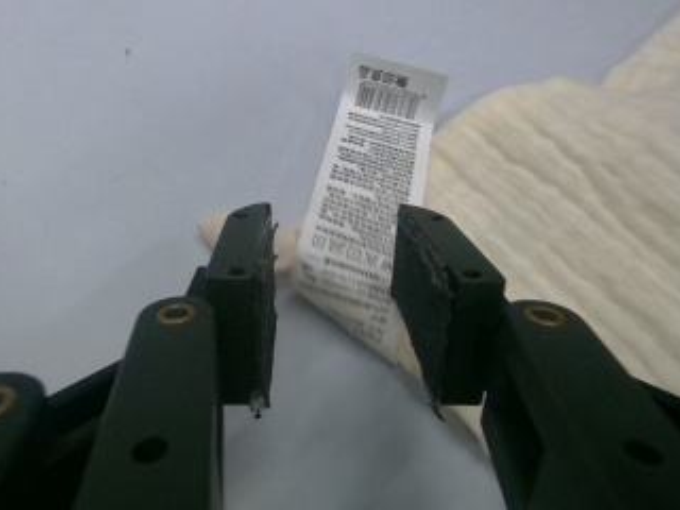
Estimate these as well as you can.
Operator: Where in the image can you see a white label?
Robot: (370,181)
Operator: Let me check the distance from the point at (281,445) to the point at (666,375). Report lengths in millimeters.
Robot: about 106mm
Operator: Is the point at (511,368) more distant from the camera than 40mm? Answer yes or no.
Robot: yes
